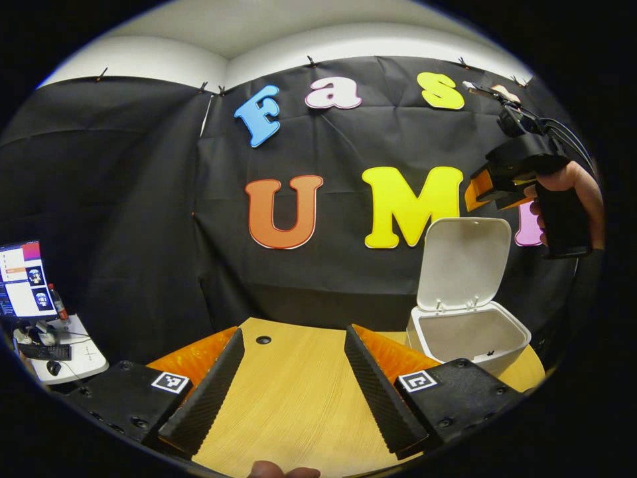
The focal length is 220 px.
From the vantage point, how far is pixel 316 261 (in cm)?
67.3

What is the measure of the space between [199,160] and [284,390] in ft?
3.060

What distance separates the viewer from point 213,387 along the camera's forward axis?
6.6cm

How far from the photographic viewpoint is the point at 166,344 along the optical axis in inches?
21.60

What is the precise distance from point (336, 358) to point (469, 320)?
357 mm

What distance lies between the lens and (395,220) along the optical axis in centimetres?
60.1

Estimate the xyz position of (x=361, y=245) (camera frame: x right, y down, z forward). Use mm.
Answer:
(130, 21, 635)

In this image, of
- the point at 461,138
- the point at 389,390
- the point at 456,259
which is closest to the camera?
the point at 389,390

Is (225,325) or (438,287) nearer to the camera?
(438,287)

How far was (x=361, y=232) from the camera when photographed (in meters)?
0.633

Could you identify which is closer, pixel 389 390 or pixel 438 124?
pixel 389 390

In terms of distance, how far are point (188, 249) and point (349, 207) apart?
0.610 meters

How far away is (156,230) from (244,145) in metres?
0.500

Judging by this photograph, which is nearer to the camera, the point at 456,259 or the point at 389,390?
the point at 389,390

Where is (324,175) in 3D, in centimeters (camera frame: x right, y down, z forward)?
(2.3, -23.3, 66.2)

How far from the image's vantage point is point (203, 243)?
0.741 m

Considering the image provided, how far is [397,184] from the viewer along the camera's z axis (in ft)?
1.943

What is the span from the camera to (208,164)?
0.720 m

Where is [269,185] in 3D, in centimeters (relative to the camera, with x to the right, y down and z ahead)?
(-16.7, -21.3, 70.7)

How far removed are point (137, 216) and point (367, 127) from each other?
0.845 metres

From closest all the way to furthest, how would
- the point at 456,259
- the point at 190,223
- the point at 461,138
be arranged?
the point at 456,259 < the point at 461,138 < the point at 190,223

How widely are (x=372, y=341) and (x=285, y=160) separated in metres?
0.709

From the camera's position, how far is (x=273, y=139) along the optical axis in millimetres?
702
